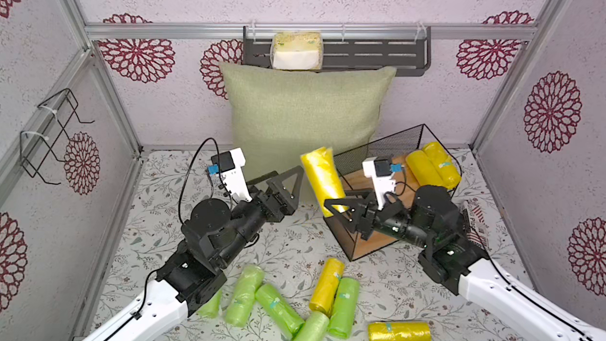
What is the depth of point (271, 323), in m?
0.862
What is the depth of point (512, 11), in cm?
92.9
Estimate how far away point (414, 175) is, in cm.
92.8
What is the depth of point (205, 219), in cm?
50.6
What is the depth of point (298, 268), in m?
0.958
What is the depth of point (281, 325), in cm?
82.8
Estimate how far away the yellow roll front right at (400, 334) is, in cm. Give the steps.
Actual span ≈ 13.6 cm
Endpoints: (369, 334), (430, 334)
Apparent span = 430 - 369 = 61 px
Focal length ≈ 360 px
Distance from the camera = focal length · actual span / apparent span = 360 · 13.6 / 61 = 80.3 cm
